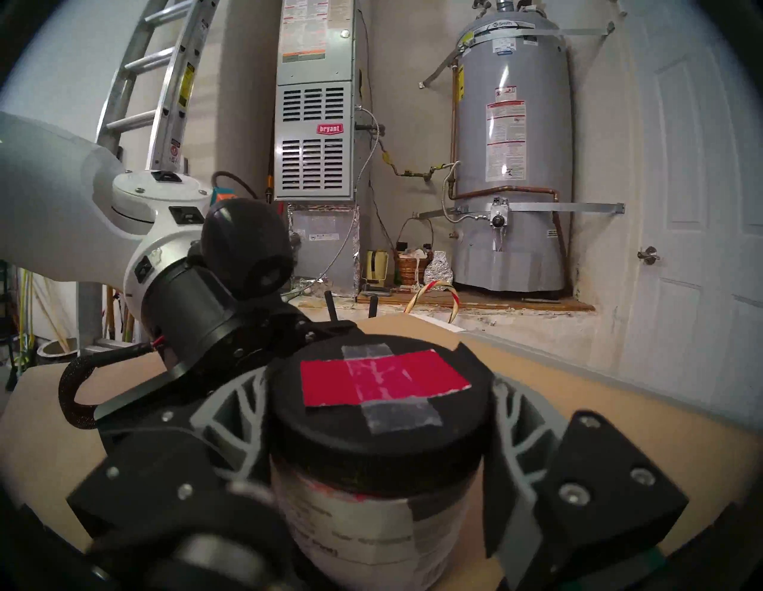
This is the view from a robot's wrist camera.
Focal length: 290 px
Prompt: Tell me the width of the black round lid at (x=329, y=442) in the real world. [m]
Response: I'd say 0.067 m.

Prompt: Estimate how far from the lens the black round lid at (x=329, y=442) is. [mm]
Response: Roughly 72 mm.

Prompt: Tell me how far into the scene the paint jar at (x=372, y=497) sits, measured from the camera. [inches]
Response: About 2.9 in.

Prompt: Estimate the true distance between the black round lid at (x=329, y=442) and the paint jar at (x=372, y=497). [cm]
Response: ~2.0 cm

